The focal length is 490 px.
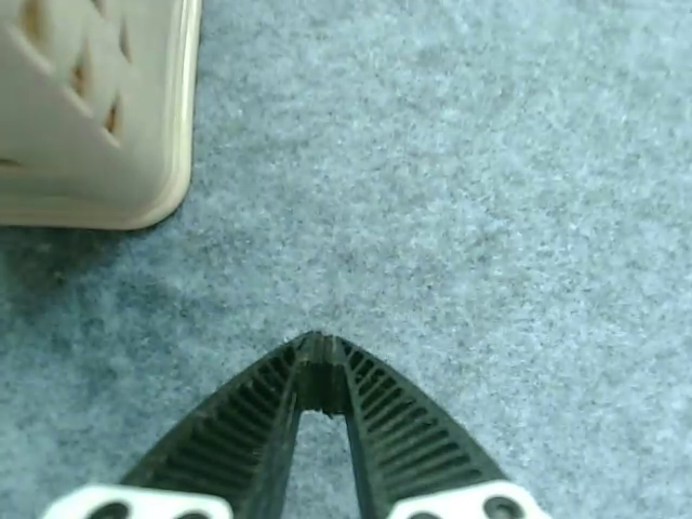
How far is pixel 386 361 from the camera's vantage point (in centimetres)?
14.8

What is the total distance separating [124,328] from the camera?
0.145 m

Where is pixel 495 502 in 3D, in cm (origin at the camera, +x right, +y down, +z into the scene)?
(2.0, 3.6, 7.4)

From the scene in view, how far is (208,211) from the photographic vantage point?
153mm

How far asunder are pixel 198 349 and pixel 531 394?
0.102m

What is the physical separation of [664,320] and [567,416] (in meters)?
0.046

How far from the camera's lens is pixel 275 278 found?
0.494ft

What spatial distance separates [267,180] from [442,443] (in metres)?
0.100

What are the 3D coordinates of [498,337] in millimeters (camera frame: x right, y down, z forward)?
(43, 24, 152)

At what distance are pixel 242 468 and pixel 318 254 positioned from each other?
7.7 cm

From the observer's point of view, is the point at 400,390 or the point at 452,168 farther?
the point at 452,168

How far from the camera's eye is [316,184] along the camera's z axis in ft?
0.515

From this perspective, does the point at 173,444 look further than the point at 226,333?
No

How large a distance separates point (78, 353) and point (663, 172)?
0.644 ft

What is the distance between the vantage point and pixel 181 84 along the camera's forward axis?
0.152 m

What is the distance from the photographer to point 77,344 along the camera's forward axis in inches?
5.63

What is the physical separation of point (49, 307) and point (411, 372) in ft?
0.356

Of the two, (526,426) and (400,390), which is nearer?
(400,390)

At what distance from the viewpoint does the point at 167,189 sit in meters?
0.149

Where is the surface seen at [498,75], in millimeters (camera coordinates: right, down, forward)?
(47, -63, 168)

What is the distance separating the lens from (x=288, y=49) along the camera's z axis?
0.525 feet
